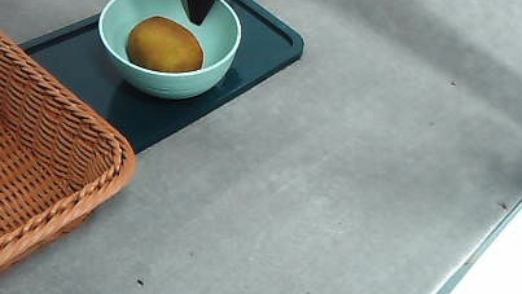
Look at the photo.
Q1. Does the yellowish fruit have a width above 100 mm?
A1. nope

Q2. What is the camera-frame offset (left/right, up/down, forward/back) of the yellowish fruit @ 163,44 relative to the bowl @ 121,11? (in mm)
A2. right 41 mm / down 34 mm / back 16 mm

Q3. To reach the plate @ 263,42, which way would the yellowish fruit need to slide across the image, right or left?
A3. right

